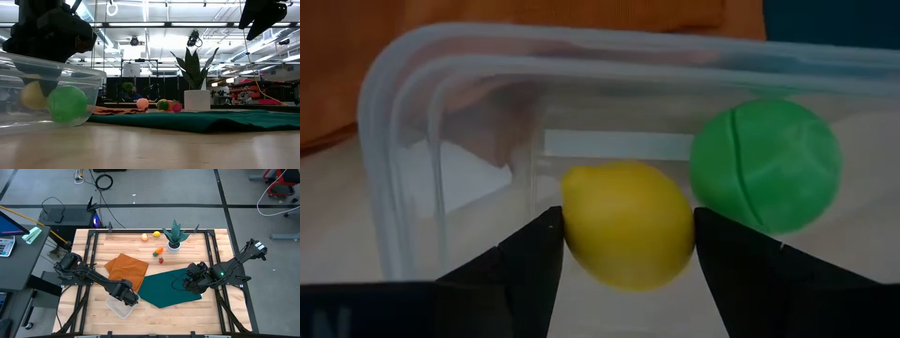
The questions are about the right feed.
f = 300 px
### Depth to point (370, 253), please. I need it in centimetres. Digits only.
16.0

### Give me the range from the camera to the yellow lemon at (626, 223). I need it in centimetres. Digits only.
9.5

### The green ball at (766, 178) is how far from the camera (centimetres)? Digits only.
10.1

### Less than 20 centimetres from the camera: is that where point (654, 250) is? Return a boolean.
true

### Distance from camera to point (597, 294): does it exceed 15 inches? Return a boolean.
false

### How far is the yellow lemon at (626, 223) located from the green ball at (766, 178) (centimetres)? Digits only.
4.9

